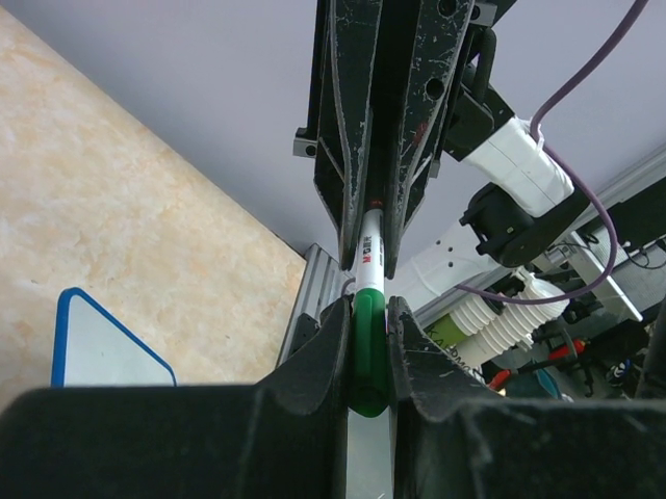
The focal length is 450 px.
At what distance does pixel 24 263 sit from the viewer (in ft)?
1.655

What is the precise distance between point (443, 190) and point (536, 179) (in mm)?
419

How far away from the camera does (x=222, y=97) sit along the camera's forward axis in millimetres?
815

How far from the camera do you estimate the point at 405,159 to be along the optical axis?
0.177 meters

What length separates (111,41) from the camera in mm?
786

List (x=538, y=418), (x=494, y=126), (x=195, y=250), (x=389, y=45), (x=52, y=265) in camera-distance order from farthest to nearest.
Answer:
1. (x=195, y=250)
2. (x=52, y=265)
3. (x=494, y=126)
4. (x=389, y=45)
5. (x=538, y=418)

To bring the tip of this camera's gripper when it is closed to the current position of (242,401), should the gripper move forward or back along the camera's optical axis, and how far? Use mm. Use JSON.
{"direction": "back", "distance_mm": 112}

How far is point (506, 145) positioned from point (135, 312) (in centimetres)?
46.0

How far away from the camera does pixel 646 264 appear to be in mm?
929

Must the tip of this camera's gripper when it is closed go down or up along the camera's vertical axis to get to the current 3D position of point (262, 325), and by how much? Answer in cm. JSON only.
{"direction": "down", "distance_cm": 9.8}

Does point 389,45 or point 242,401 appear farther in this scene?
point 389,45

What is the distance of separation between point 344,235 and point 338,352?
0.282 ft

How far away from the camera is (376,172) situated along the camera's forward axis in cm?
18.4

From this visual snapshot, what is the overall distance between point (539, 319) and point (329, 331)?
0.991 m

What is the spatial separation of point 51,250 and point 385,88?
1.607ft

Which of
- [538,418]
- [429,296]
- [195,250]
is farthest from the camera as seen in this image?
[195,250]

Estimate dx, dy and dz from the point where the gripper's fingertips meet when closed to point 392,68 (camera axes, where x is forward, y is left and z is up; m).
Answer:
(0.039, -0.012, 0.096)

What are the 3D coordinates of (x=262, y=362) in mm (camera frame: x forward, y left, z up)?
(660, 99, -163)

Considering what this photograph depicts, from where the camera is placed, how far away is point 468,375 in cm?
8.2

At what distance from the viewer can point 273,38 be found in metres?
0.752

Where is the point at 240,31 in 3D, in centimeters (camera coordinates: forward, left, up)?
(75.2, 15.0, 35.9)

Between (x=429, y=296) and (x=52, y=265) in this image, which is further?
(x=429, y=296)

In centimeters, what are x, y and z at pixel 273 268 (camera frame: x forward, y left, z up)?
(81.4, 10.4, -3.4)

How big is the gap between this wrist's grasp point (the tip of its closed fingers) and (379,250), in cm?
2.7

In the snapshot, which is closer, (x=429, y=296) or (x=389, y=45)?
(x=389, y=45)

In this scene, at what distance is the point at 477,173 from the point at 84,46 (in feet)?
2.359

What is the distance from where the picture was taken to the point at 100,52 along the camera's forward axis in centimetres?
79.8
